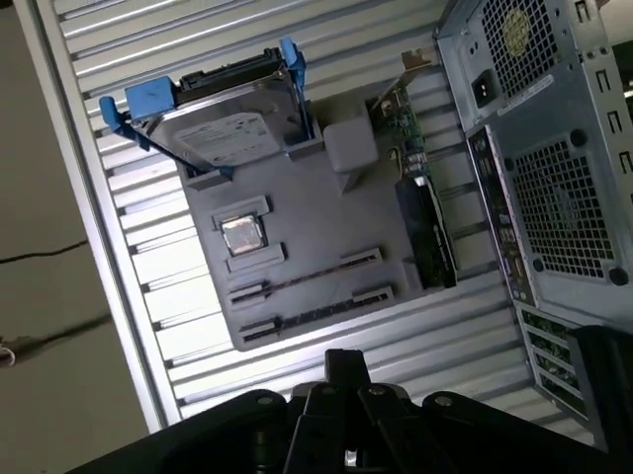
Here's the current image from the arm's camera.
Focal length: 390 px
Question: Looking at the processor chip at <242, 234>, how wide is it? In cm, please.
Answer: 3.6 cm

